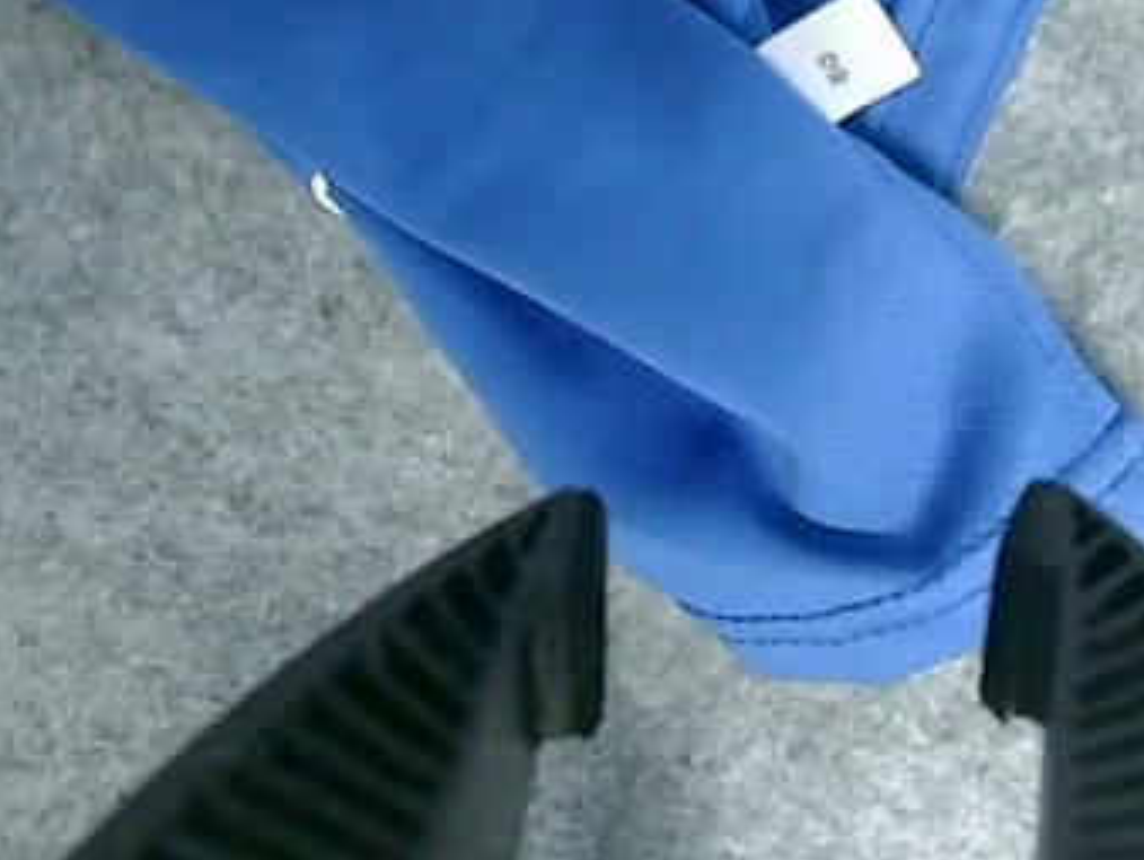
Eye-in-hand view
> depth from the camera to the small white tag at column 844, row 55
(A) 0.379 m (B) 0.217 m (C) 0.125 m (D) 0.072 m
(B) 0.217 m
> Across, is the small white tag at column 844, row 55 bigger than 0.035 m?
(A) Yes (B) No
(B) No
